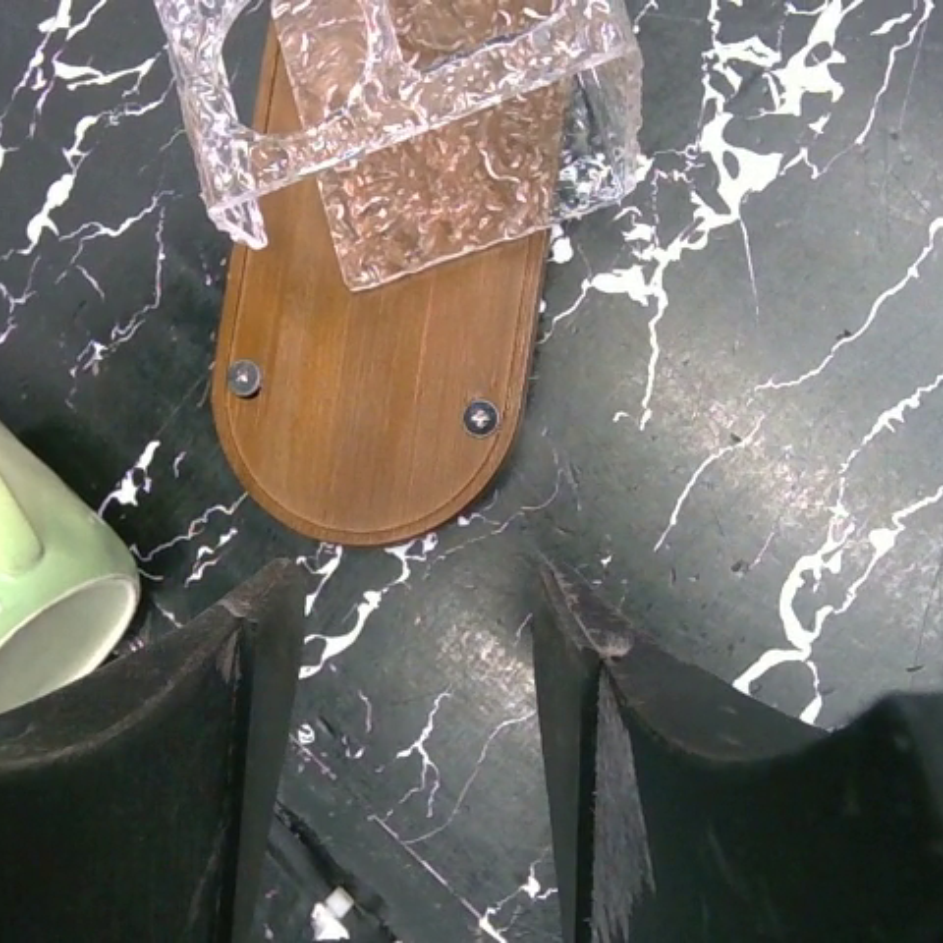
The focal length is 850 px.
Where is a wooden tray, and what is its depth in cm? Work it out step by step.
Pixel: (360, 460)
Opposite edges: (219, 344), (523, 396)
Apparent size = sqrt((523 - 219)**2 + (396 - 344)**2) = 308 px
Physical size ~ 10.0 cm
Distance from the camera = focal length * physical size / apparent size = 850 * 10.0 / 308 = 27.6 cm
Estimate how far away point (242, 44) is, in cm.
30.6
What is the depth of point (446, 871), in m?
0.280
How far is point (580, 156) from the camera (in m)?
0.274
